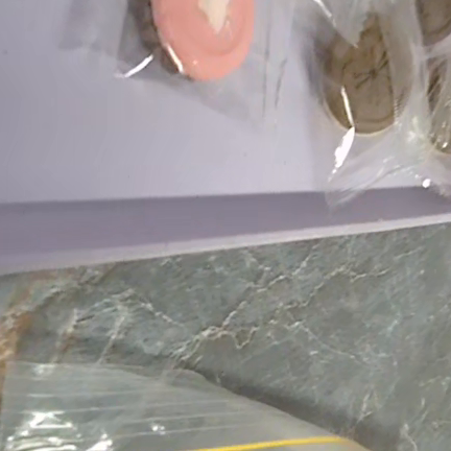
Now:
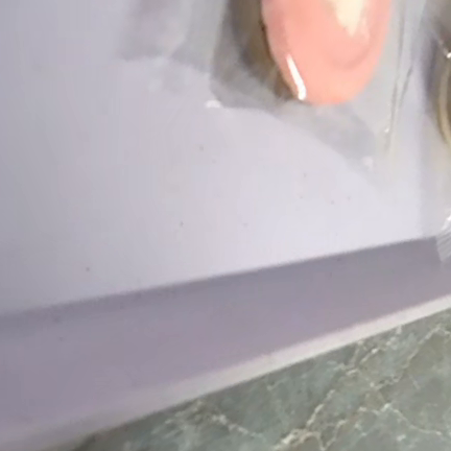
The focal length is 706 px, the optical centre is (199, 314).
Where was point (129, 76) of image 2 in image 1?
[63, 58]
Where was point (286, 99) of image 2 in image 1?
[173, 74]
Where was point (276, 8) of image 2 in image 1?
[159, 15]
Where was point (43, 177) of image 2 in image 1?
[8, 119]
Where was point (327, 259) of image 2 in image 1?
[227, 196]
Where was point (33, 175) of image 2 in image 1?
[1, 117]
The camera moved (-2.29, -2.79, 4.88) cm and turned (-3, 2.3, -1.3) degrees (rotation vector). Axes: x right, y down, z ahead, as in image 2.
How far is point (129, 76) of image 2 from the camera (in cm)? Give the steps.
Match in image 1: (63, 58)
Lens distortion: small, but non-square pixels can throw off triangulation
Estimated depth ~ 8.7 cm
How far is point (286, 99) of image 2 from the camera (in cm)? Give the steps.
Match in image 1: (173, 74)
Lens distortion: small, but non-square pixels can throw off triangulation
Estimated depth ~ 11.0 cm
